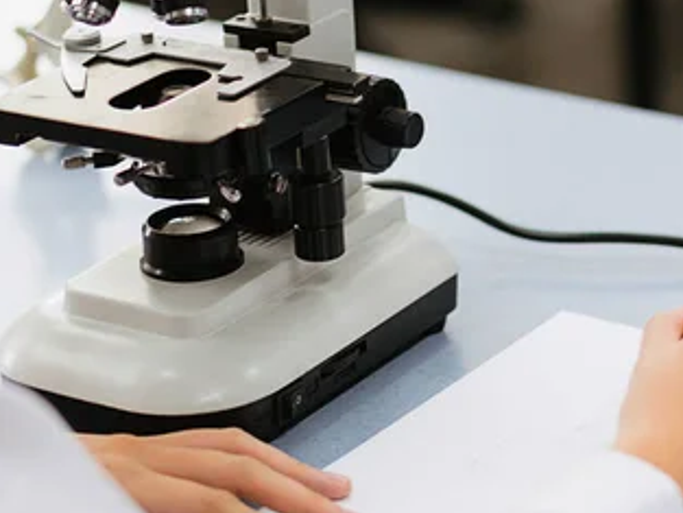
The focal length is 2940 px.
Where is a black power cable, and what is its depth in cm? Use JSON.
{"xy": [673, 239], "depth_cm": 153.4}
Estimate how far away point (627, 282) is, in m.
1.507
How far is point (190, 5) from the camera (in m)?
1.329
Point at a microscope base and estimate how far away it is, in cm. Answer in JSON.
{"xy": [234, 332], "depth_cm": 137.3}
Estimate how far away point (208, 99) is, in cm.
136.2
